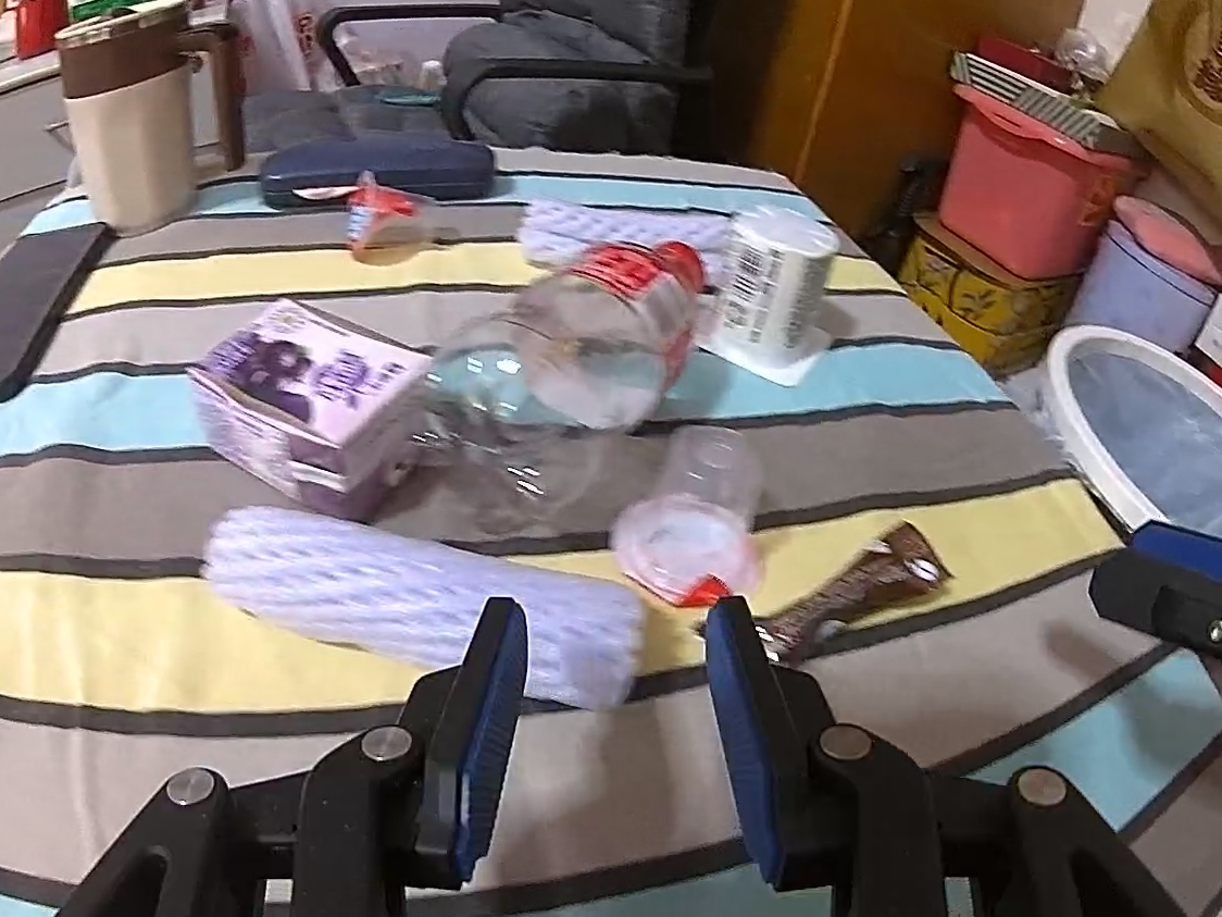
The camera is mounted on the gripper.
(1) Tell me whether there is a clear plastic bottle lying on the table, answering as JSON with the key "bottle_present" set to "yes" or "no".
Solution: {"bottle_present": "yes"}
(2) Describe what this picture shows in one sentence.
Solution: A gripper with blue-padded jaws reaches over a table with a striped cloth, which holds a clear plastic bottle, a small purple box, white foam netting, plastic cups, a brown wrapper and a mug, with a dark chair and storage containers behind.
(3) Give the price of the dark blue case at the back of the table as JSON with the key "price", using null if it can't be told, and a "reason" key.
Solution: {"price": null, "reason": "The photo doesn't show what the case cost, so I can't tell."}
(4) Between the pink tub seen at (1027, 182) and the beige jug seen at (131, 127), which is nearer the lens?
Solution: The beige jug
